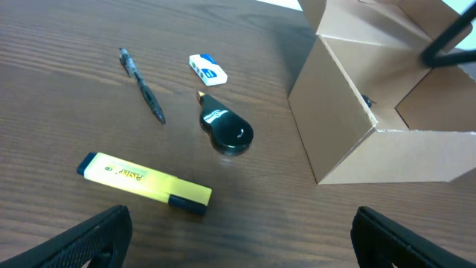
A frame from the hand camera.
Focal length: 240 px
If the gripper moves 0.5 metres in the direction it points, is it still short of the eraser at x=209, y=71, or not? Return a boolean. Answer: False
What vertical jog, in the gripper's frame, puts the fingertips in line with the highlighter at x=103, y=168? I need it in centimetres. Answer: 4.5 centimetres down.
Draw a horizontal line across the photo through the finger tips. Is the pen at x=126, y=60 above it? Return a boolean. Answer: True.
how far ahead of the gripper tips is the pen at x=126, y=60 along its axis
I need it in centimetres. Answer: 24.6 centimetres.
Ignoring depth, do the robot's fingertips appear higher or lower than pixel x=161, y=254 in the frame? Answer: Higher.
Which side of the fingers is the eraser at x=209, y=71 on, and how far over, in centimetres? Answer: 4.0 centimetres to the left.
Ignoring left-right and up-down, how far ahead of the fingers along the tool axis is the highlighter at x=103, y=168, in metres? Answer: 0.101 metres.
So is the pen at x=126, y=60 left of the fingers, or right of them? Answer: Left.
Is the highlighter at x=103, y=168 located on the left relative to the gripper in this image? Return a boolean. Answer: True
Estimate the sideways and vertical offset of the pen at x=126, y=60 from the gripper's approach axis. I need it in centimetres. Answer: 14.5 centimetres to the left and 2.2 centimetres up.
